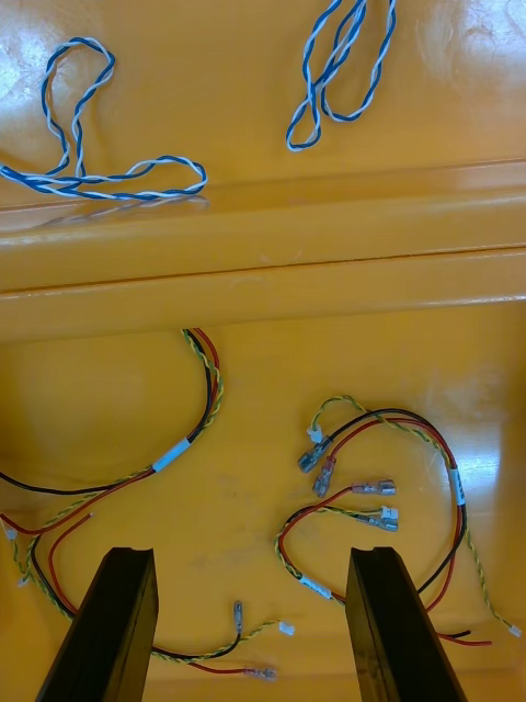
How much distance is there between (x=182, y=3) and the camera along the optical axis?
5.68 inches

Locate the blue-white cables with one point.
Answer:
[328,76]

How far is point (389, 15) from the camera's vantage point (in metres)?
0.144

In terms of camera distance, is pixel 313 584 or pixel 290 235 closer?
pixel 290 235

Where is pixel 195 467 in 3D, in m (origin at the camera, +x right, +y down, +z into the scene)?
(-0.029, 0.059, 0.219)

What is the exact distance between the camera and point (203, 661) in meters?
0.276

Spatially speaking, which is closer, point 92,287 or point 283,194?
point 92,287

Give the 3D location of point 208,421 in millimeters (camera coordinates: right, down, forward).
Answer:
(-21, 34, 206)

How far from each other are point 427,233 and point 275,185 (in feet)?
0.235

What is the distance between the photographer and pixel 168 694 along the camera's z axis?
286mm

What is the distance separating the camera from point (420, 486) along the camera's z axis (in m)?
0.222

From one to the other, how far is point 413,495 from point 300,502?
5.9cm

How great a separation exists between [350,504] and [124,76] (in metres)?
0.215

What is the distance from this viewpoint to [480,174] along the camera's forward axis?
15.0cm

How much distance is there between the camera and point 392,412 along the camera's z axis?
205 mm

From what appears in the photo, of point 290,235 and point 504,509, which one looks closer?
point 290,235

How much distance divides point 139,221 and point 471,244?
8.8 centimetres

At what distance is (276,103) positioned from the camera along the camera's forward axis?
156mm
